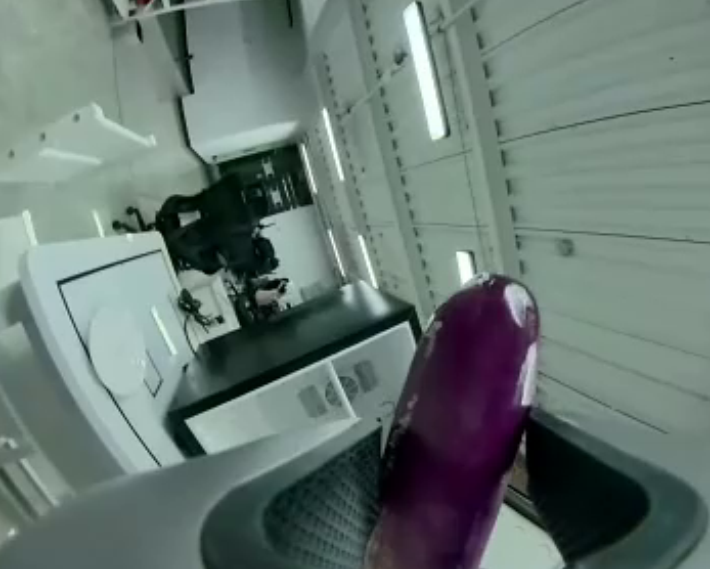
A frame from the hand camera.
distance from camera to the point at x=355, y=9:
10.7 feet.
the point at x=651, y=213 distance from the point at x=596, y=174:
1.4 feet.
range the point at x=643, y=156 to the point at x=659, y=316:
3.3 feet.
range to the point at x=387, y=150:
12.7 feet.
farther from camera (the point at x=596, y=174 vs the point at x=651, y=213):
The point at x=596, y=174.
distance camera to the point at x=643, y=156:
3.6 feet.
